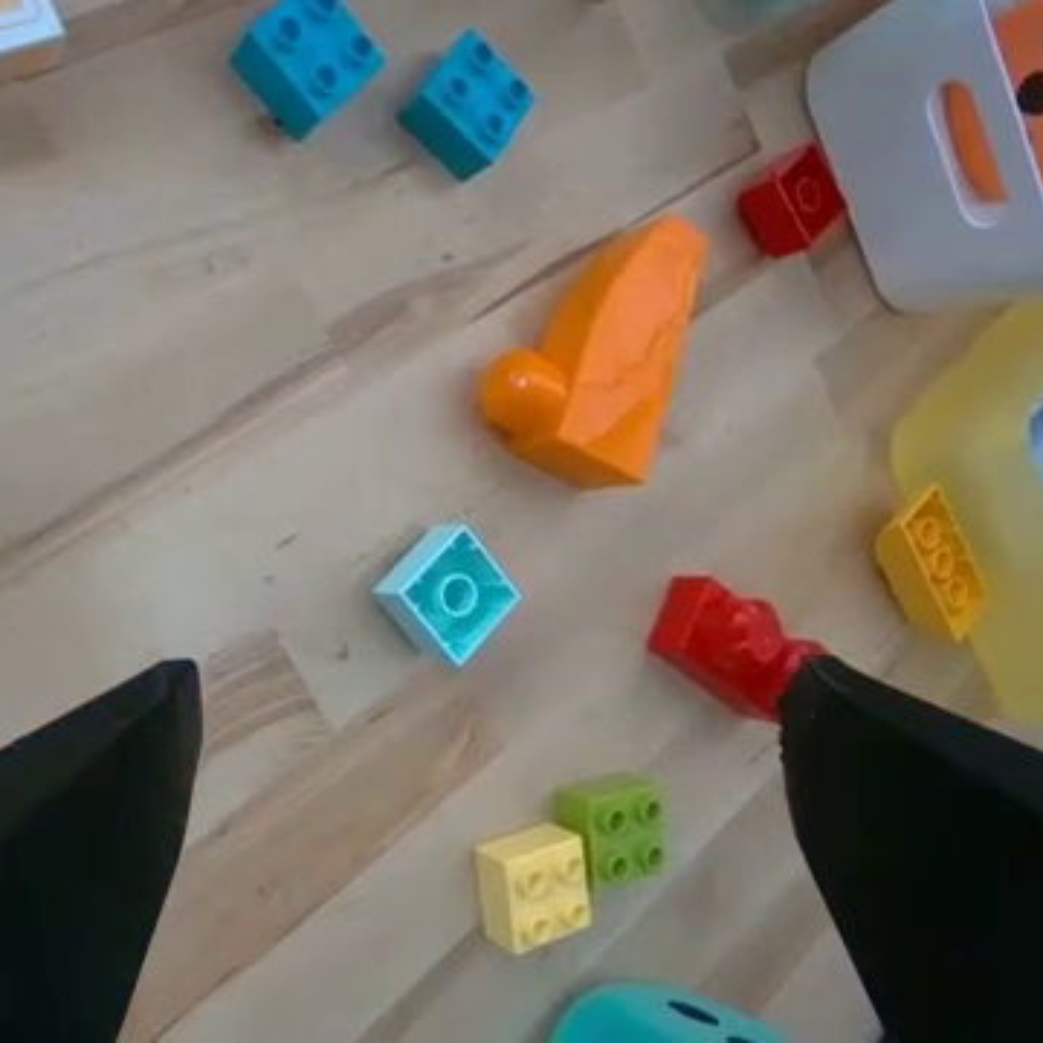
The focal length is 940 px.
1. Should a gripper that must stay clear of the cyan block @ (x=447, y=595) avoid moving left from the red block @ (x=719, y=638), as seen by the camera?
Yes.
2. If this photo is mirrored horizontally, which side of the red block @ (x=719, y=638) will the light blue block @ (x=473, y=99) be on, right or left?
Right.
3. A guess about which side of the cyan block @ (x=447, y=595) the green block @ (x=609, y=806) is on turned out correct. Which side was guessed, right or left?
Right.
